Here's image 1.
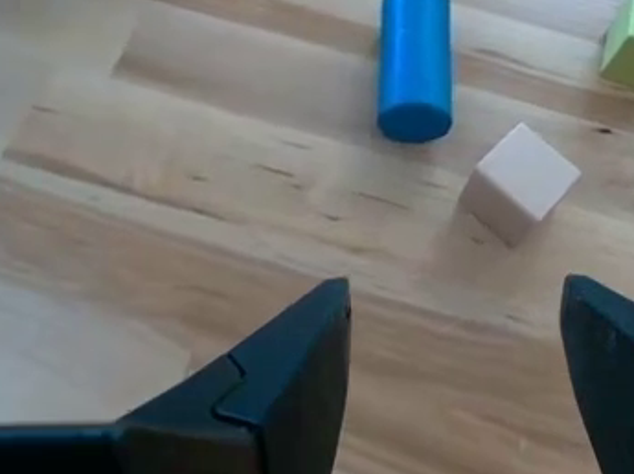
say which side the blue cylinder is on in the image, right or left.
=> right
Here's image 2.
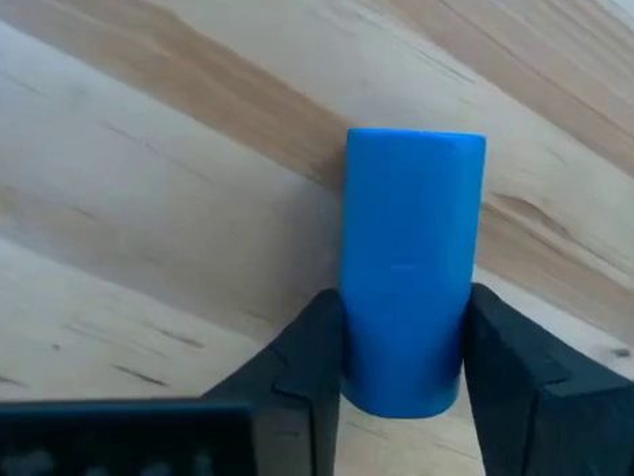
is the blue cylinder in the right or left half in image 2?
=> right
